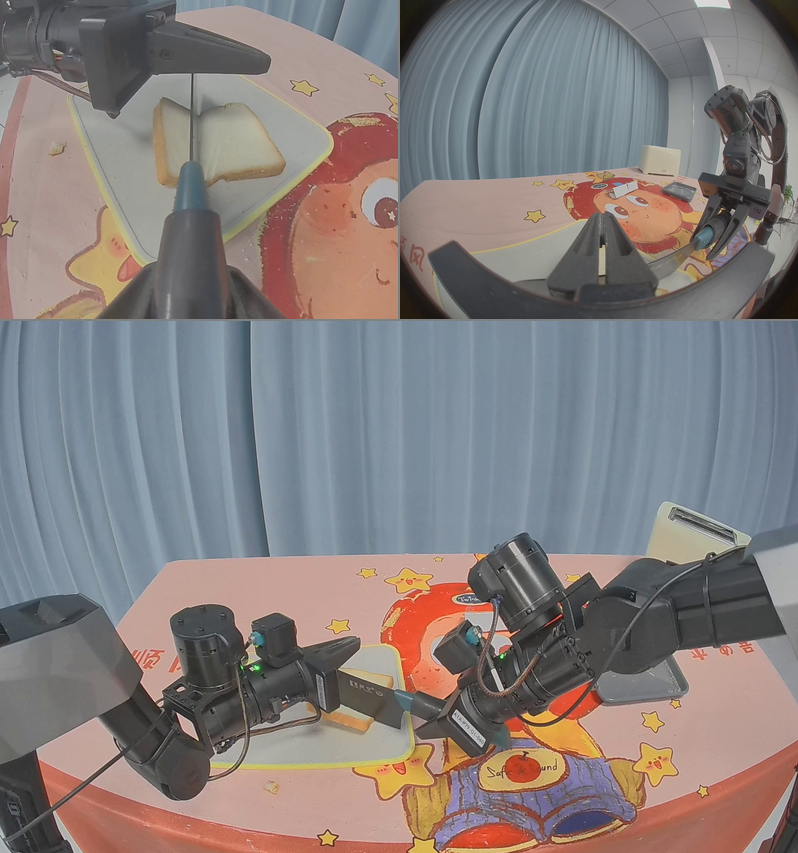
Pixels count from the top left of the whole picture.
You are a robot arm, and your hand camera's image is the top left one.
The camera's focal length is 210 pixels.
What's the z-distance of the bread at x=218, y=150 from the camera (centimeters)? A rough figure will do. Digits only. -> 16
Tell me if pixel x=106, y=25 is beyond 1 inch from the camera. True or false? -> true
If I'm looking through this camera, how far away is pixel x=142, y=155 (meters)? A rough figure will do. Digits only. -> 0.18
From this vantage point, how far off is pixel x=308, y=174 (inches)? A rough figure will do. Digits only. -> 6
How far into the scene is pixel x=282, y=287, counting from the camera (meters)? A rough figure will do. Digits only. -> 0.11
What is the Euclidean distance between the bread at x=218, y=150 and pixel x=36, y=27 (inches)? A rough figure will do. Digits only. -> 6
